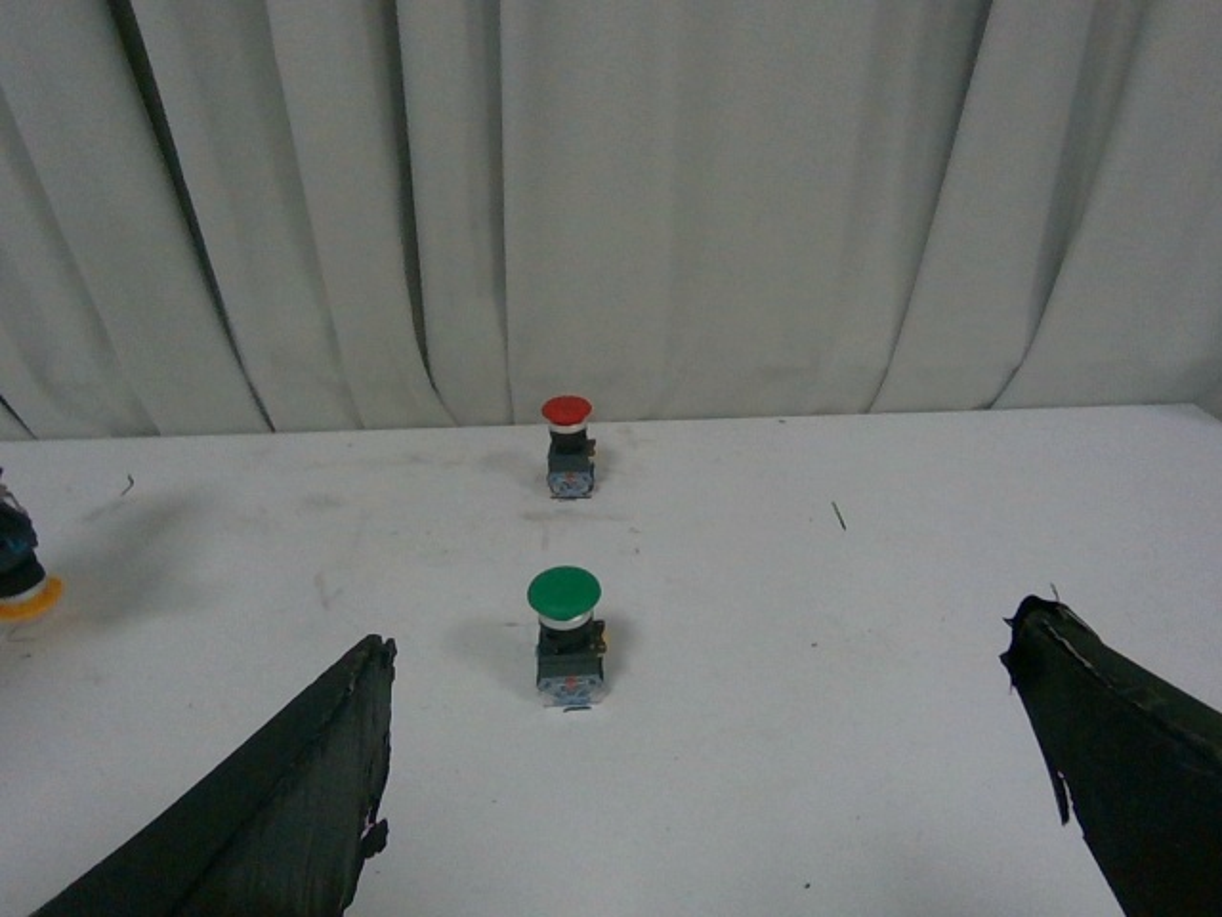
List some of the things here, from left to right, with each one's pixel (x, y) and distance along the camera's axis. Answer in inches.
1. red push button: [560, 409], 22.6 in
2. green push button: [568, 593], 15.3 in

